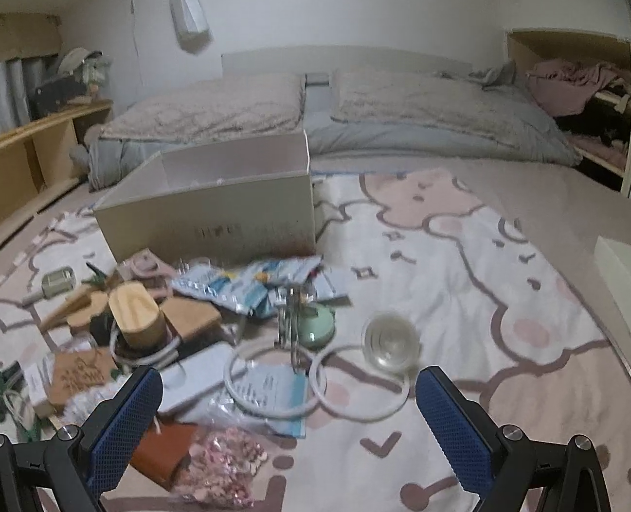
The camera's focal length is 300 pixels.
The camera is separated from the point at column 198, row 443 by 17 centimetres.
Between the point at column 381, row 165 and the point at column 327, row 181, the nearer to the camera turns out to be the point at column 327, row 181.
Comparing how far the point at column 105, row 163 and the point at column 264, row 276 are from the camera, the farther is the point at column 105, row 163.
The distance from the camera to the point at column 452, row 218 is 47 centimetres.
